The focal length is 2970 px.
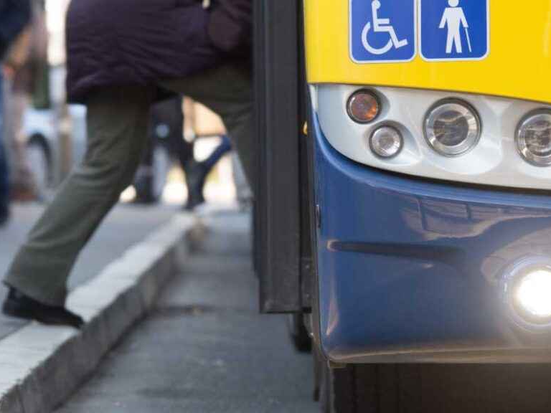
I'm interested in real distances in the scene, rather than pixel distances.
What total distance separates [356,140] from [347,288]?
12.1 inches

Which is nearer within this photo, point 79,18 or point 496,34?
point 496,34

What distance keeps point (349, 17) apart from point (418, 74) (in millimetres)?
194

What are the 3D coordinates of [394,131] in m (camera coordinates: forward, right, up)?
(6.14, 0.25, 0.16)

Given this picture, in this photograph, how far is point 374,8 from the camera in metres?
6.12

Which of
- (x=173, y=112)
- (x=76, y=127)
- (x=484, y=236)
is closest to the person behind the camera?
(x=484, y=236)

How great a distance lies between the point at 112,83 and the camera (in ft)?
29.4

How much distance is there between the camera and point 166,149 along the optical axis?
3401 centimetres

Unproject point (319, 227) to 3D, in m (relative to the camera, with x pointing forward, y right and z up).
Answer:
(6.25, 0.09, -0.04)

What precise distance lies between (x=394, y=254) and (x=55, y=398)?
289 cm

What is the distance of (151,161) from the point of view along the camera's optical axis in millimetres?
29650

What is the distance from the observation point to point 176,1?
28.7ft

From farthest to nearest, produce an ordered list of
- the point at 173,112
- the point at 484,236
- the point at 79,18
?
the point at 173,112
the point at 79,18
the point at 484,236

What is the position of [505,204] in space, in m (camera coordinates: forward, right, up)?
(6.04, 0.47, 0.00)

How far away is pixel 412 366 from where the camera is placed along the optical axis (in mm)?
7029

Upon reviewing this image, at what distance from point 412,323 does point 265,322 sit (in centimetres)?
714

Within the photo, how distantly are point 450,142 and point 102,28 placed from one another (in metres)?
2.98

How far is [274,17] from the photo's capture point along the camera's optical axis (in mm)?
6942

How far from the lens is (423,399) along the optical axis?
713cm

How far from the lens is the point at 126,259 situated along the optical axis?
1519cm

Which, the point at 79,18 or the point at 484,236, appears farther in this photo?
the point at 79,18

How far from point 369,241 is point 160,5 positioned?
2.83 meters

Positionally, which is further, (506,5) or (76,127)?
(76,127)
